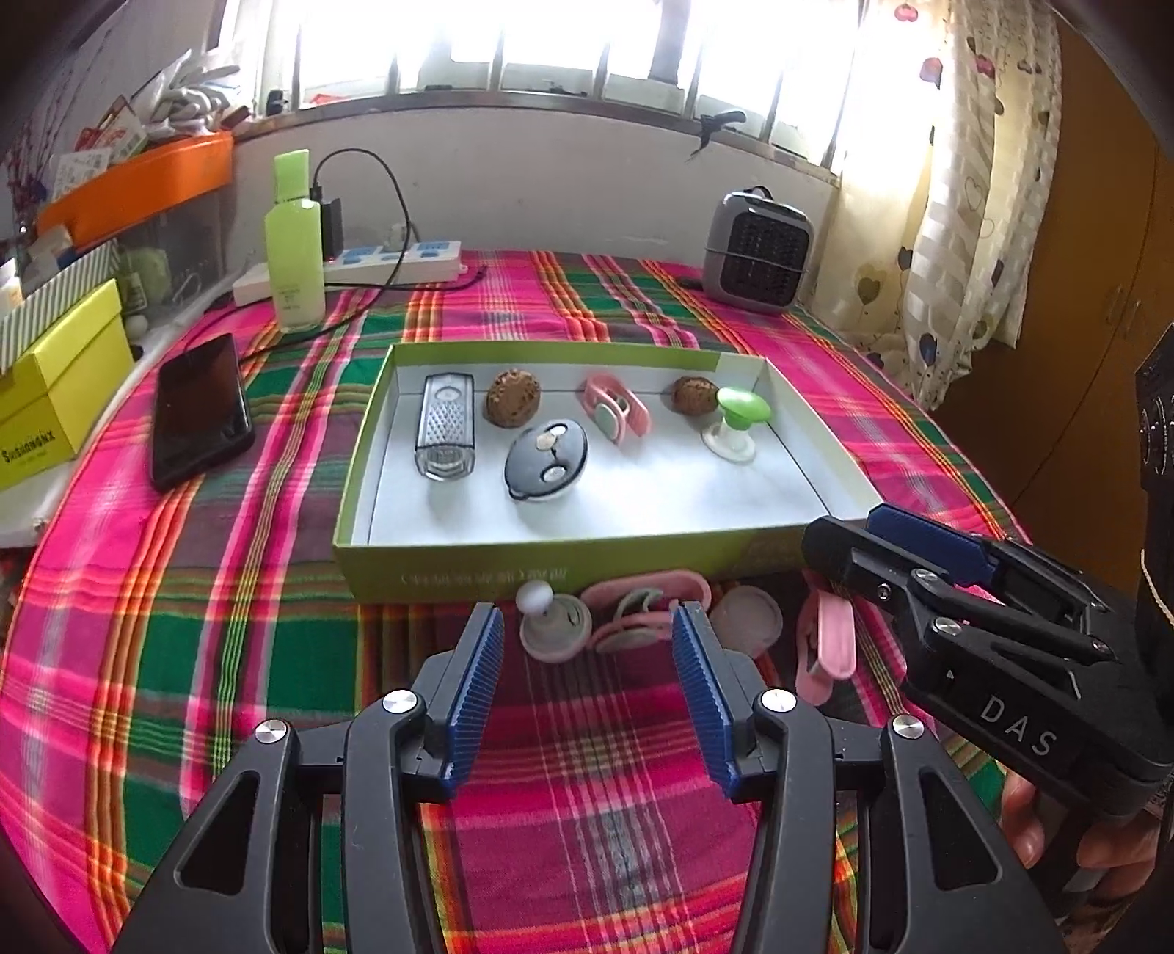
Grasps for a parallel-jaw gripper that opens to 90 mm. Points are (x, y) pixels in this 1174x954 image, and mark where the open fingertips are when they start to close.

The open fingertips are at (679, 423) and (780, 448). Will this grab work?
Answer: Yes

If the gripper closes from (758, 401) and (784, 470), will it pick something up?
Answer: No

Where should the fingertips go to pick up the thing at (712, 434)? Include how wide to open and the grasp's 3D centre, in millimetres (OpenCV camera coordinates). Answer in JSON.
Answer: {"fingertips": [[688, 409], [774, 465]], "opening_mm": 62, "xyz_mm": [84, -37, 254]}

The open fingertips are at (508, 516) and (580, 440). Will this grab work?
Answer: Yes

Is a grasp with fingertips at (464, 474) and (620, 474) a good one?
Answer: No

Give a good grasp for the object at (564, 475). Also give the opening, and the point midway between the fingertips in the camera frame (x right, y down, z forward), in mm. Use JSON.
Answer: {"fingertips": [[499, 447], [601, 500]], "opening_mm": 59, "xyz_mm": [-18, -13, 213]}

